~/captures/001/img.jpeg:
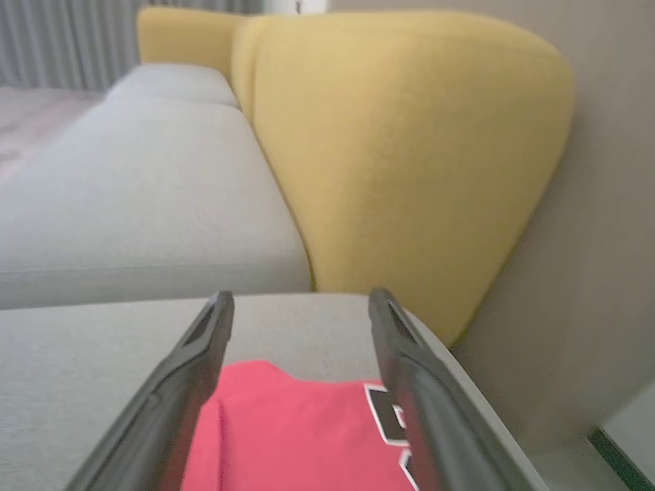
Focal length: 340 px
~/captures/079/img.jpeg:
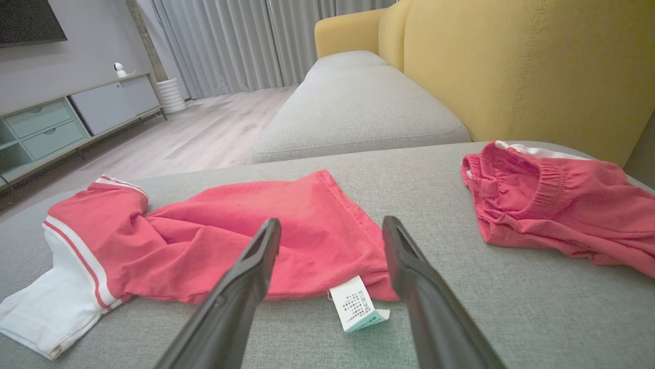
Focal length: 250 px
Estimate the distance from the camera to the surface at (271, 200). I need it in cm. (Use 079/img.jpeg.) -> 27.6
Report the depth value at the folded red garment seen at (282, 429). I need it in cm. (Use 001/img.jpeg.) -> 19.1
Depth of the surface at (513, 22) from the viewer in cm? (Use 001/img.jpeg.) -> 60.5
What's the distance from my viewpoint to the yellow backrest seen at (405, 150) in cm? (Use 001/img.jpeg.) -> 42.4
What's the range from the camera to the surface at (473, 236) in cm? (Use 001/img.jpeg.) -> 51.8
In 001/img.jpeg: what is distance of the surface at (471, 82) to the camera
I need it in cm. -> 40.3
